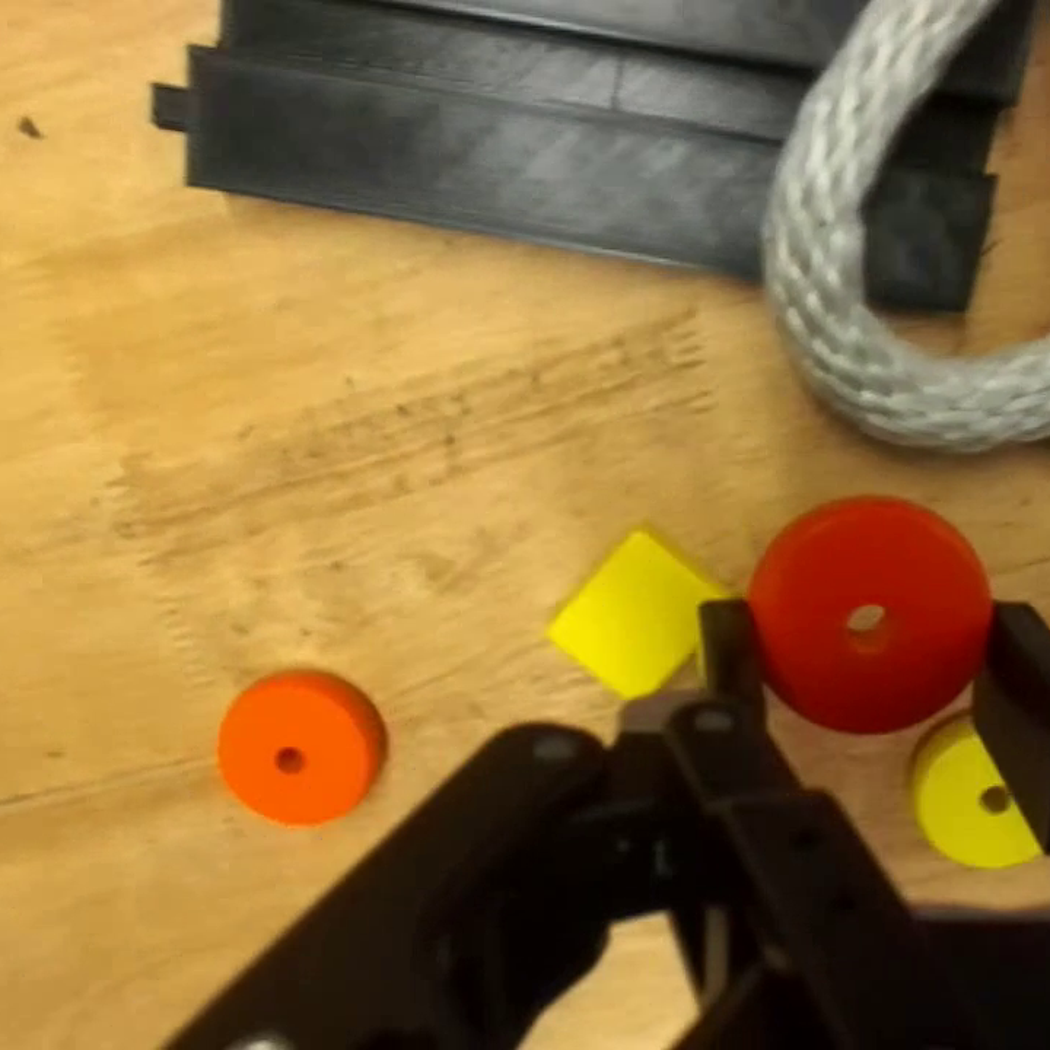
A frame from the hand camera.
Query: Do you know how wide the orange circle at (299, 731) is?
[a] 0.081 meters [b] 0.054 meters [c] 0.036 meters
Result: c
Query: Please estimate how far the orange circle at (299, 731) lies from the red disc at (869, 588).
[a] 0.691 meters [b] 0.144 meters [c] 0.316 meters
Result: b
